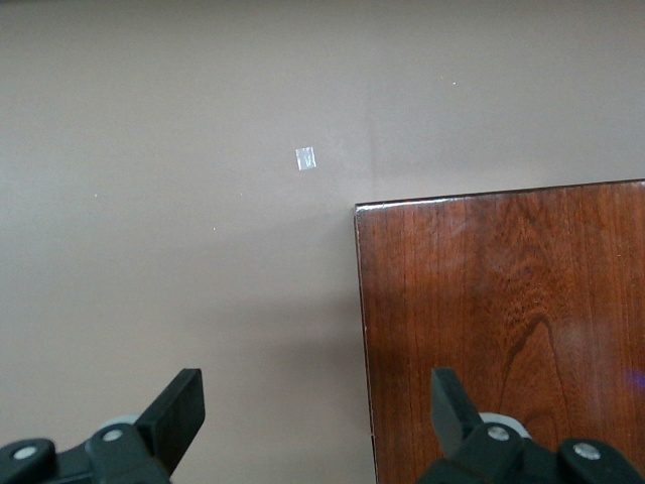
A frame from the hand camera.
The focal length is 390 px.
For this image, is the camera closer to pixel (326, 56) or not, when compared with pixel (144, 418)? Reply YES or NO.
NO
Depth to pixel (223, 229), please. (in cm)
Somewhere near 56 centimetres.
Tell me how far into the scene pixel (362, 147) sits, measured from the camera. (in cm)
54 centimetres from the camera.
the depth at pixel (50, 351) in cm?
The camera is 59 centimetres from pixel (50, 351).
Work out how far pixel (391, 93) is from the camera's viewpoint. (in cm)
53 centimetres from the camera.
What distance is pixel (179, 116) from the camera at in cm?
Approximately 55 centimetres.
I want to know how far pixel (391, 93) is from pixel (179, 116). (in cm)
Looks like 30 centimetres.
